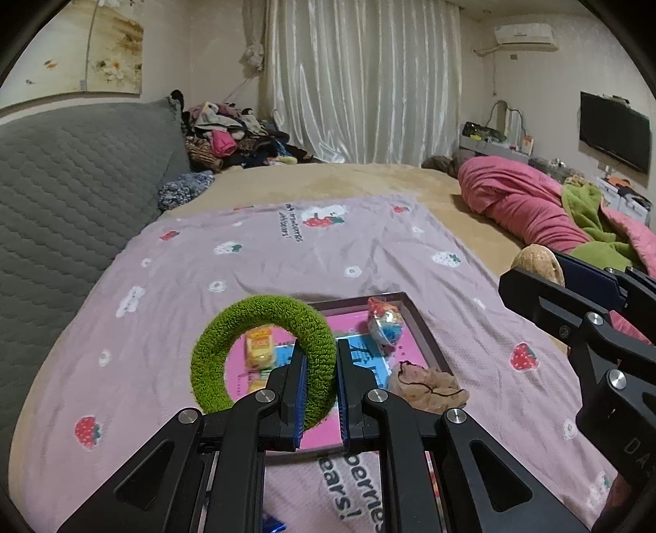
Input: Which one is closer to the lens, point (363, 470) or point (194, 93), in this image?
Output: point (363, 470)
Input: Give a pixel on the bed, and its distance along the optical axis in inches.
Output: (369, 181), 43.7 inches
Input: How far off is point (372, 413) from whoever took this picture?
Output: 2.9 inches
Input: shallow dark-rimmed box visible? (yes/no)
Output: yes
Input: At which pixel can you see a lilac strawberry-print blanket, and how far away, in inches?
Output: (287, 254), 22.2 inches
